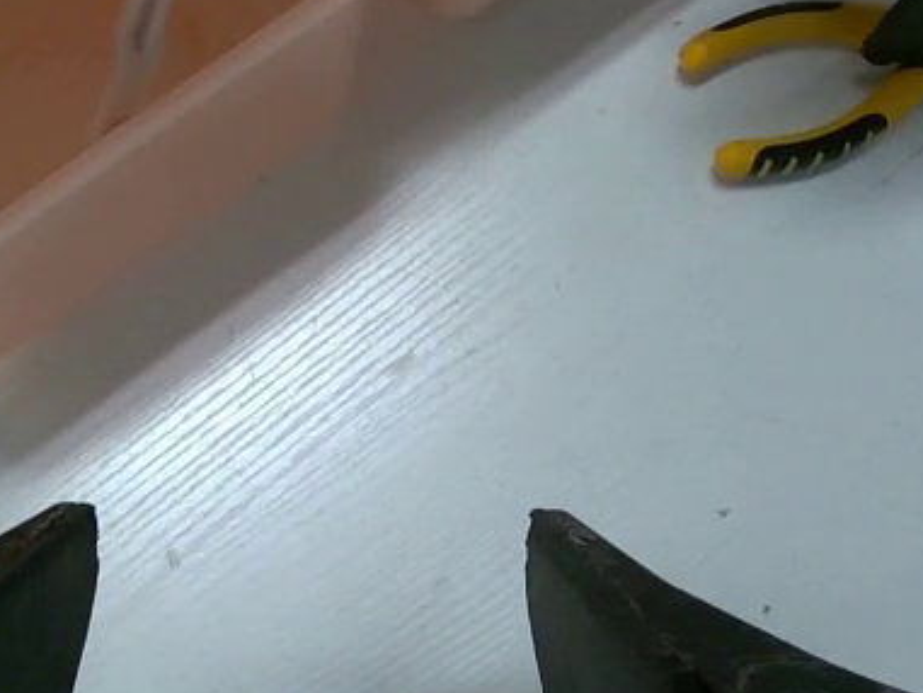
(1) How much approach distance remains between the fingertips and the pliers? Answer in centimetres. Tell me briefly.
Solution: Close to 24.0 cm.
